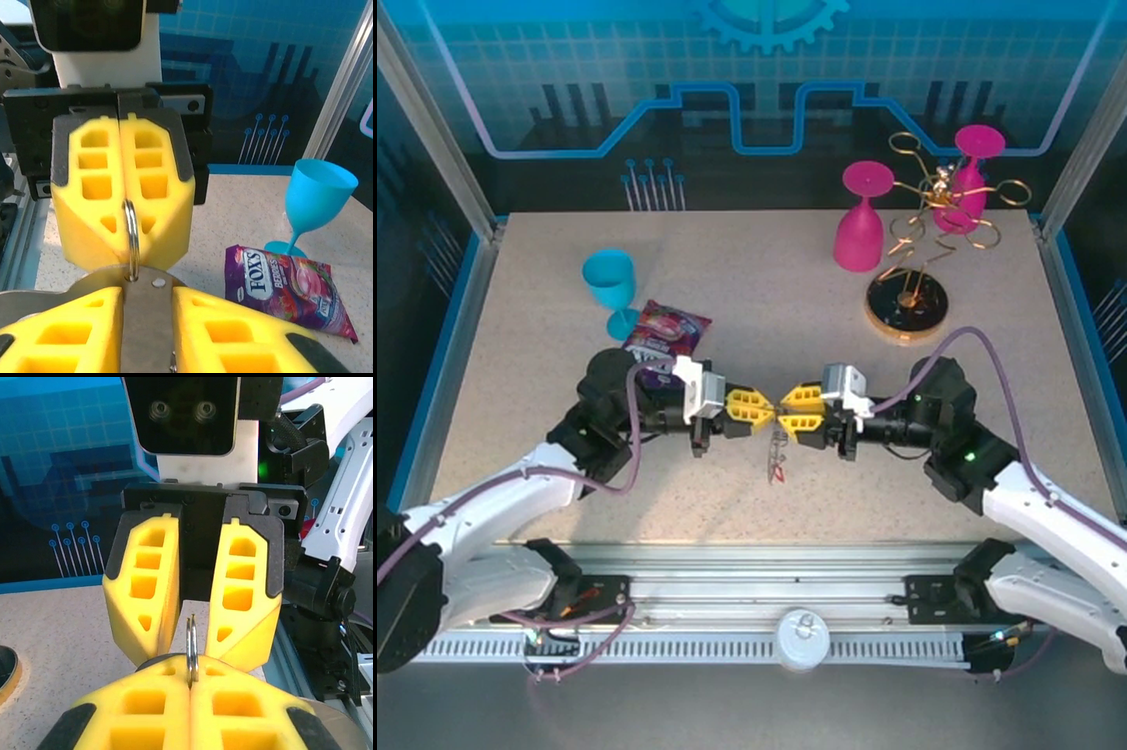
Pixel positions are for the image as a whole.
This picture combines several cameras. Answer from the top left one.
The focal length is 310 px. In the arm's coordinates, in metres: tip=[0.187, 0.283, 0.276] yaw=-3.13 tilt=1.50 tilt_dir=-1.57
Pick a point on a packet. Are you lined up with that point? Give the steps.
Packet: at (290, 288)
Going straight down, the gripper lands at: (147, 302)
Error right in the image ≈ 0.231 m
Error up in the image ≈ 0.230 m
Image right, in the arm's axes = (cos(yaw), sin(yaw)) = (cos(-3.13), sin(-3.13)) = (-1.000, -0.012)
Image up, in the arm's axes = (-sin(yaw), cos(yaw)) = (0.012, -1.000)
Move = error right × image right + error up × image up = 0.231 × (-1.000, -0.012) + 0.230 × (0.012, -1.000) = (-0.228, -0.233) m
Target = tip + move = (0.187, 0.283) + (-0.228, -0.233) = (-0.041, 0.050) m
Distance to move = √((-0.228)² + (-0.233)²) = 0.326 m
Lined up (within 0.02 m)? 0.326 ≥ 0.02, so no
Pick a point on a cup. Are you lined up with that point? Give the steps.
Cup: at (317, 195)
Going straight down, the gripper lands at: (147, 302)
Error right in the image ≈ 0.248 m
Error up in the image ≈ 0.288 m
Image right, in the arm's axes = (cos(yaw), sin(yaw)) = (cos(-3.13), sin(-3.13)) = (-1.000, -0.012)
Image up, in the arm's axes = (-sin(yaw), cos(yaw)) = (0.012, -1.000)
Move = error right × image right + error up × image up = 0.248 × (-1.000, -0.012) + 0.288 × (0.012, -1.000) = (-0.245, -0.291) m
Target = tip + move = (0.187, 0.283) + (-0.245, -0.291) = (-0.058, -0.008) m
Distance to move = √((-0.245)² + (-0.291)²) = 0.380 m
Lined up (within 0.02 m)? 0.380 ≥ 0.02, so no
